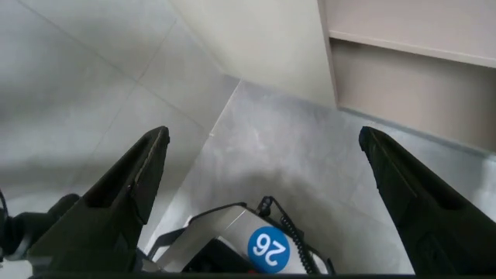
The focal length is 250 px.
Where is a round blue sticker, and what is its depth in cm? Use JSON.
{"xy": [267, 243], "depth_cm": 55.3}
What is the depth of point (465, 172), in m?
0.652
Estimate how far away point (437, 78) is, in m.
0.646
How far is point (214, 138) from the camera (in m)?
1.003
